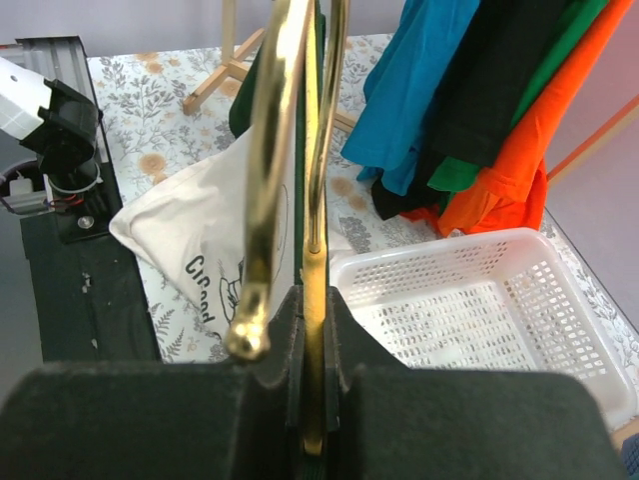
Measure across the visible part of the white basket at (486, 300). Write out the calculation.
Actual size ≈ 35.9 cm
Edges: (343, 260), (606, 339)
Apparent size = √((606 − 343)² + (339 − 260)²) = 275 px
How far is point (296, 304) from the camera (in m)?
0.120
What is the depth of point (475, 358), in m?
0.563
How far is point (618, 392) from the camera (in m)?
0.478
